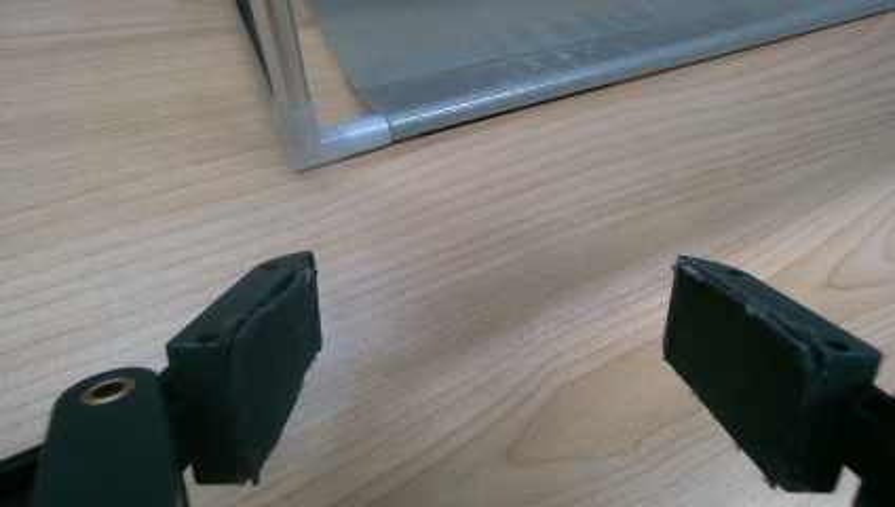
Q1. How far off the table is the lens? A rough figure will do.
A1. The camera is at 124 millimetres.

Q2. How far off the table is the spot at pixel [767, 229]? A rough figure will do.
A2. It's 0 millimetres up.

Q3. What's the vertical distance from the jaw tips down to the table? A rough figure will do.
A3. I'd estimate 25 millimetres.

